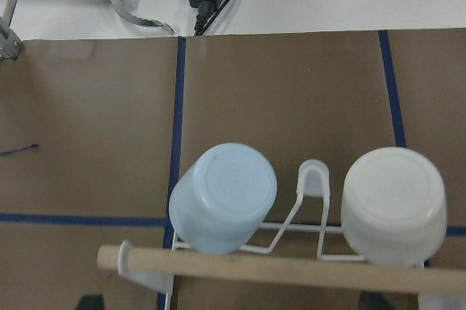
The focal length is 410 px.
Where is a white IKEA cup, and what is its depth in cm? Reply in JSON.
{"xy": [221, 201], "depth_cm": 26.7}
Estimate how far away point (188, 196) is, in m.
0.28
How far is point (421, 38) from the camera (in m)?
0.47
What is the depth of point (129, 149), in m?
0.47
